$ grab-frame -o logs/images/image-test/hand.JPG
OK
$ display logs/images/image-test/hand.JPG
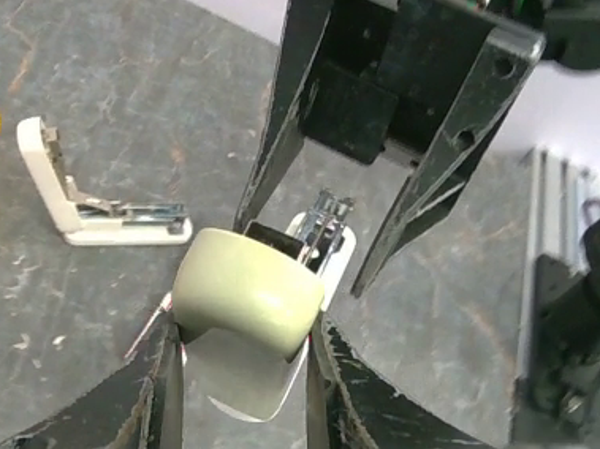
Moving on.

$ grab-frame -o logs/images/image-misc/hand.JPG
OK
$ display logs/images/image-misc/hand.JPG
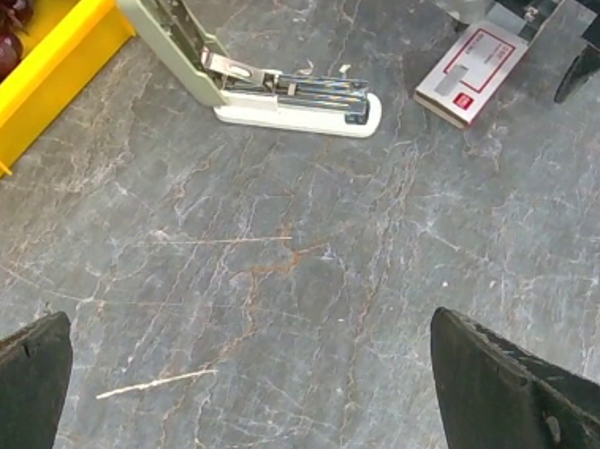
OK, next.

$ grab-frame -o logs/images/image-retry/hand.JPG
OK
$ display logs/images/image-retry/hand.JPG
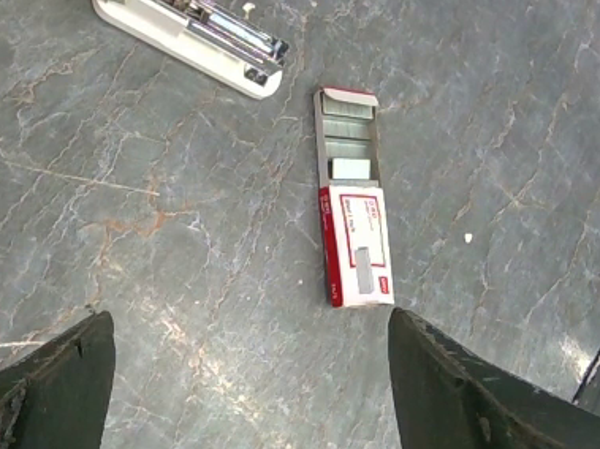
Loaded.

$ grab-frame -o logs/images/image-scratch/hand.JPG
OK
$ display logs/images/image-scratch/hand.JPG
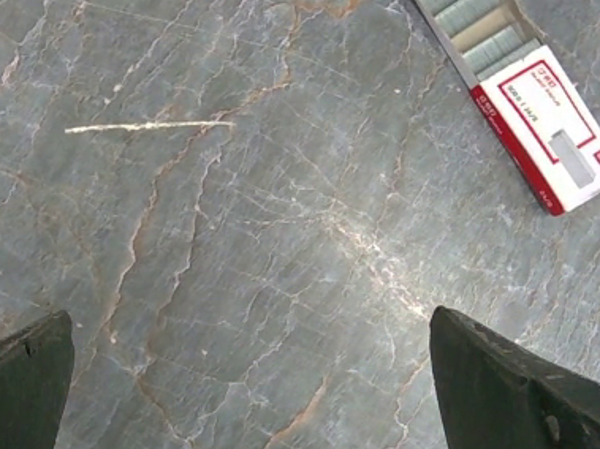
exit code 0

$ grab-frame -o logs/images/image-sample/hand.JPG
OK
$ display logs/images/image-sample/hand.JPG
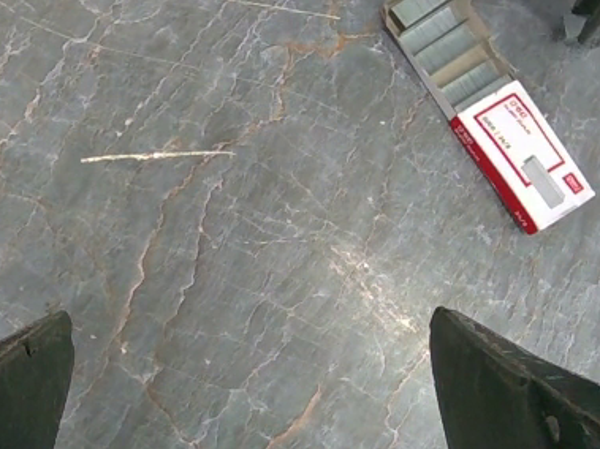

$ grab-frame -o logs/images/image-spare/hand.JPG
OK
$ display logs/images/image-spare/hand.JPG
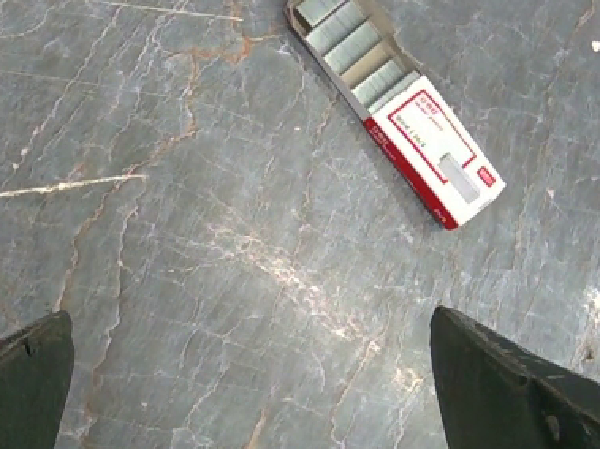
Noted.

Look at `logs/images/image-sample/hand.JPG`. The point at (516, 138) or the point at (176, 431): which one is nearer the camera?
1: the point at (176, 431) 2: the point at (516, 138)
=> 1
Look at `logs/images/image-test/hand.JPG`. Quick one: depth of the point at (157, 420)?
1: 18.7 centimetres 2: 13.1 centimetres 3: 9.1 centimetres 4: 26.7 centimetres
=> 3
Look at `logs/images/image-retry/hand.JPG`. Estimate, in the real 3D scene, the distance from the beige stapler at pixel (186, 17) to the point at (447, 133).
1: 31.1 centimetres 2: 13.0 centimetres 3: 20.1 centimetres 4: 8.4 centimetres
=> 3
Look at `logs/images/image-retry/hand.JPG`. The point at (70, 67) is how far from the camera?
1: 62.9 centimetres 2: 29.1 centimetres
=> 2
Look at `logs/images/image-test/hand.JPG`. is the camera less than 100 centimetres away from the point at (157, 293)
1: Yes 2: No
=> 1
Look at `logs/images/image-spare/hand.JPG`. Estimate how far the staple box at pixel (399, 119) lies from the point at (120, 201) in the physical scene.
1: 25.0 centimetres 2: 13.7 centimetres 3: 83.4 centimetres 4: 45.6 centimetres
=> 2
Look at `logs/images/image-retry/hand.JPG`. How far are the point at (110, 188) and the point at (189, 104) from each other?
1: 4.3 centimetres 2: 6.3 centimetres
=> 2
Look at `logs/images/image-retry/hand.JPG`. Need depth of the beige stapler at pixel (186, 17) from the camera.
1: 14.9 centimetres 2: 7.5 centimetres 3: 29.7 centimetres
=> 3
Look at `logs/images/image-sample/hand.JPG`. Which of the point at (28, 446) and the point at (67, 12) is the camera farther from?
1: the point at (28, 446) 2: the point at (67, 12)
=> 2
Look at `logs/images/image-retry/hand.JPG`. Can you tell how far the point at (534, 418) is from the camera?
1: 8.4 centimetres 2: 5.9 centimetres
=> 1
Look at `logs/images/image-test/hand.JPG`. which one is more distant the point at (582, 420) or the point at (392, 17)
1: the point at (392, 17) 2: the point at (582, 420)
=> 2
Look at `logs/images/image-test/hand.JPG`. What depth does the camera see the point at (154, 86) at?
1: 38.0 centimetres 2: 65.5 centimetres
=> 2
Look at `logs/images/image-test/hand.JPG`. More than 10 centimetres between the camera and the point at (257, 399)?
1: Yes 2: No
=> 1
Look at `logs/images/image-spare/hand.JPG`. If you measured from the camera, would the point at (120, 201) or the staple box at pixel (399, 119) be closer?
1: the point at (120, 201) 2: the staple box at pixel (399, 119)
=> 1
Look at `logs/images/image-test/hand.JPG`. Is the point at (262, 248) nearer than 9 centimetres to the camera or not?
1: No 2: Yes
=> 1
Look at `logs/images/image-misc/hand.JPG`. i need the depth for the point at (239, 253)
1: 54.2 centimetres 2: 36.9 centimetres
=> 2
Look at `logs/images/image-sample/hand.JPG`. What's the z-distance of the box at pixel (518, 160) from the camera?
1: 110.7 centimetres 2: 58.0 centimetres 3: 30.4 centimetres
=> 3
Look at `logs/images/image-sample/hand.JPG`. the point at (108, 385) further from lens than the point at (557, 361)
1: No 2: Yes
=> 1
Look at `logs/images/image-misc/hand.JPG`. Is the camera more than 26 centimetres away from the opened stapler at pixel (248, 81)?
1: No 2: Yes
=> 2
